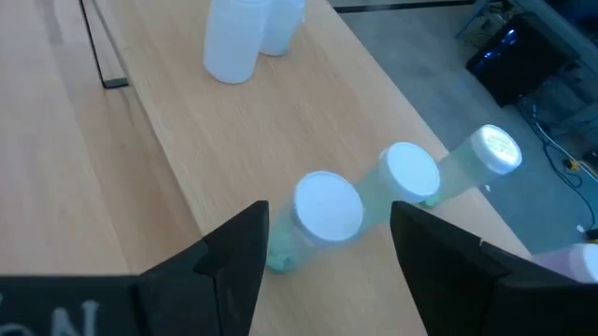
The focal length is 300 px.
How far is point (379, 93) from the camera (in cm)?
24.5
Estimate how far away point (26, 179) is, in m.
0.263
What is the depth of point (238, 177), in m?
0.166
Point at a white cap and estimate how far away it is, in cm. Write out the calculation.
Position in the image: (327, 202)
Edges: (293, 206), (362, 206)
Size in the image = 362 - 293 = 69 px
Physical size ≈ 2.5 cm
Distance from the camera = focal length * physical size / size in the image = 300 * 2.5 / 69 = 10.9 cm
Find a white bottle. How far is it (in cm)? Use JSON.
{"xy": [237, 17], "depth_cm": 16.3}
